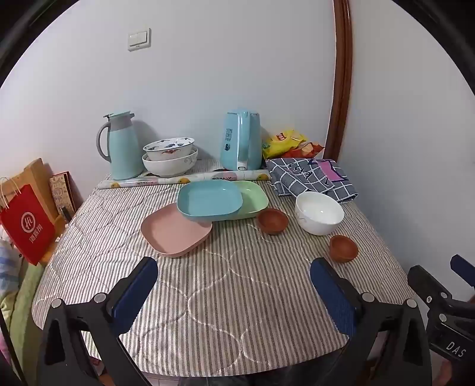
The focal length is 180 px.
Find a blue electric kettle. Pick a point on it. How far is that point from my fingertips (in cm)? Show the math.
Where the fingertips would meet: pixel (234, 254), depth ≈ 13.1 cm
Blue electric kettle: pixel (241, 150), depth ≈ 51.2 cm
Forward = object depth − fingertip depth = 51.2 − 13.1 = 38.1 cm
Right of the fingertips ≈ 2.0 cm
Down from the fingertips ≈ -19.7 cm
Straight-line distance = √(forward² + right² + down²) = √(38.1² + 2.0² + (-19.7)²) = 42.9 cm
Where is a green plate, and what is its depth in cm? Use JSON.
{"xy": [254, 199], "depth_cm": 49.2}
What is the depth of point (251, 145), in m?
0.56
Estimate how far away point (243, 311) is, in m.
0.26
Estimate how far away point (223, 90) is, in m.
0.57
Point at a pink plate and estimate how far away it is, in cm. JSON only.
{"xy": [170, 233], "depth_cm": 38.2}
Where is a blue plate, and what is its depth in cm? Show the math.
Position in the image: (213, 200)
Edge pixels: (176, 202), (242, 199)
Apparent size = √((242 − 176)² + (202 − 199)²) = 66 px
Real size ≈ 14.6 cm
Depth = focal length × real size ÷ apparent size = 180 × 14.6 ÷ 66 = 39.8 cm
